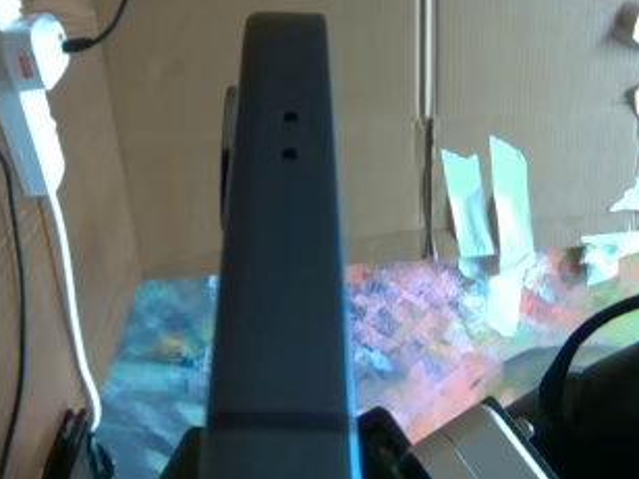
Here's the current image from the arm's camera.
In camera coordinates, the spot at (461,374) has a depth of one hundred fifteen centimetres.
Between the spot at (544,110) and the spot at (469,446), the lens is nearest to the spot at (469,446).
From the camera's viewpoint, the closer of the spot at (471,320) and the spot at (169,94) is the spot at (169,94).
The distance between the lens and the spot at (509,461) is seventeen centimetres.
The spot at (453,262) appears at a camera distance of one hundred six centimetres.
